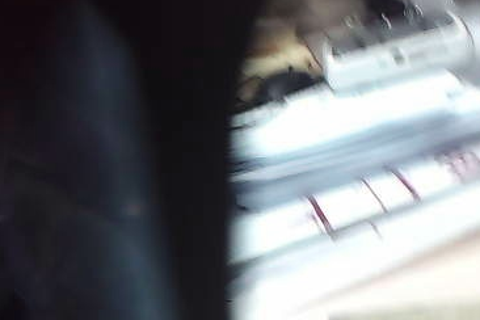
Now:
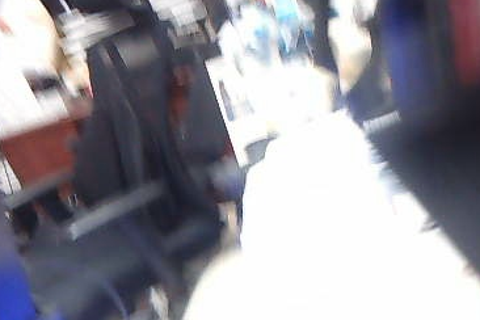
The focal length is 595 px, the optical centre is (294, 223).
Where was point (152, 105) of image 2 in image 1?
hidden
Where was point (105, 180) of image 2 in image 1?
hidden
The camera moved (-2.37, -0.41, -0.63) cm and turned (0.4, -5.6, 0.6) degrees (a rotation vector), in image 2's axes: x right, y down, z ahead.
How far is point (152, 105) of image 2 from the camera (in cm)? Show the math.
In image 1: hidden, so can't triangulate
Estimated depth ≈ 176.5 cm
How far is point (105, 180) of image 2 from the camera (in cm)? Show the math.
In image 1: hidden, so can't triangulate
Estimated depth ≈ 180.7 cm
